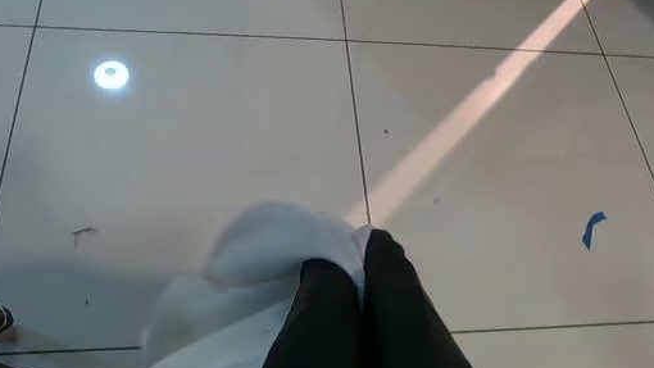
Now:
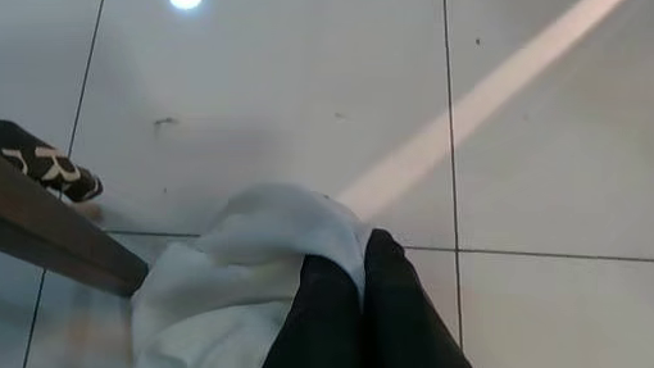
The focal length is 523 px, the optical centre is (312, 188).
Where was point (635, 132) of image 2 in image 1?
[534, 206]
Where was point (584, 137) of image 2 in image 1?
[490, 215]
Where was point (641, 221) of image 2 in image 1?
[548, 289]
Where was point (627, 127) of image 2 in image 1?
[527, 202]
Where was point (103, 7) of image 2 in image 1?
[17, 117]
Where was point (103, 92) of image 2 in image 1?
[18, 205]
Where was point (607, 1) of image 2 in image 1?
[498, 88]
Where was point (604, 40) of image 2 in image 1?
[499, 123]
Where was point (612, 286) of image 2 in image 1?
[528, 356]
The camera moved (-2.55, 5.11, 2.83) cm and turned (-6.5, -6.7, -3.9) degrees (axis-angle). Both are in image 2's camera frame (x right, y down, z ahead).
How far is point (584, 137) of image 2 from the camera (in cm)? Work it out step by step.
Same point in image 1: (490, 215)
Lens distortion: small
With the camera's turn undone = (490, 215) rotated by (6.5, 6.7, 3.9) degrees = (561, 170)
Parallax in y = 170 - 137 = 33 px
Pixels from centre = 170 - 188 = -18 px
Depth = (focal length × move down - pixels from centre × move ahead) / parallax = (523 × 5.11 - (-18) × 2.83) / 33 = (2672.53 - (-50.94)) / 33 = 2723.47 / 33 = 82.5 cm
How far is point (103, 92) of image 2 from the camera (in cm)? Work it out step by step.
Same point in image 1: (18, 205)
Lens distortion: small
With the camera's turn undone = (18, 205) rotated by (6.5, 6.7, 3.9) degrees = (94, 129)
Parallax in y = 129 - 92 = 37 px
Pixels from centre = 129 - 188 = -59 px
Depth = (focal length × move down - pixels from centre × move ahead) / parallax = (523 × 5.11 - (-59) × 2.83) / 37 = (2672.53 - (-166.97)) / 37 = 2839.5 / 37 = 76.7 cm
